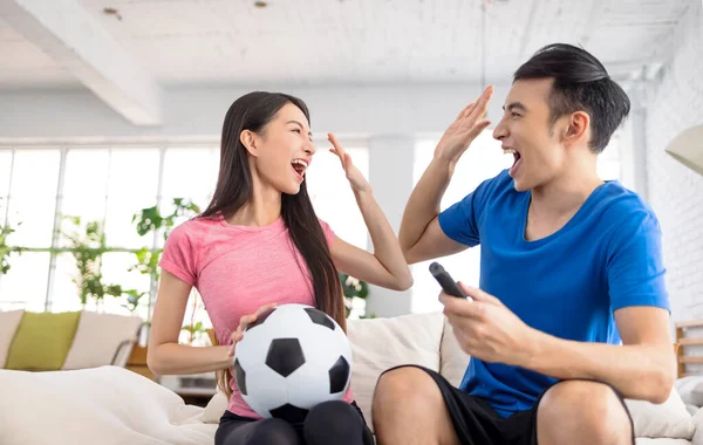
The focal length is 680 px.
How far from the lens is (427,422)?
3.89 feet

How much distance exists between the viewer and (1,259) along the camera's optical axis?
22.7ft

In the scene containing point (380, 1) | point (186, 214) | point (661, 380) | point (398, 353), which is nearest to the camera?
point (661, 380)

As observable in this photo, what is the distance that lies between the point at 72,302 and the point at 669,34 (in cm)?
637

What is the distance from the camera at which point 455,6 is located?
5363 mm

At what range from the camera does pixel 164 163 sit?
7496 millimetres

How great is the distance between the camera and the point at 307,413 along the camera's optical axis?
1219 millimetres

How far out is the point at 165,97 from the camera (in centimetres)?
729

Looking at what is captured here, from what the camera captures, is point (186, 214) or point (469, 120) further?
point (186, 214)

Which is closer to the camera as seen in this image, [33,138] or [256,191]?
[256,191]

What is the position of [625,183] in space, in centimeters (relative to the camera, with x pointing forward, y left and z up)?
(673, -271, 39)

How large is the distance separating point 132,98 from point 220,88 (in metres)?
1.03

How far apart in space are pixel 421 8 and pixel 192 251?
14.0 ft

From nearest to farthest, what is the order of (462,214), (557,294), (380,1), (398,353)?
(557,294) < (462,214) < (398,353) < (380,1)

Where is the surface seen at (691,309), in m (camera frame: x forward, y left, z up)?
(5.34, -2.68, -0.69)

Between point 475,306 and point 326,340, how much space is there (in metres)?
0.36

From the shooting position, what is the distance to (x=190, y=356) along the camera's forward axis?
58.4 inches

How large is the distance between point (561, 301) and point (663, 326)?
0.21 meters

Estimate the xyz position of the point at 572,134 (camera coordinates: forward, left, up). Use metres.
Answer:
(1.42, -0.46, 0.18)

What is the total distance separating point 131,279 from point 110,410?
5.59 meters

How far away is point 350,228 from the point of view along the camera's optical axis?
7.07 metres

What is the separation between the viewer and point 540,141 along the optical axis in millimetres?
1410

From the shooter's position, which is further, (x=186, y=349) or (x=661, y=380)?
(x=186, y=349)
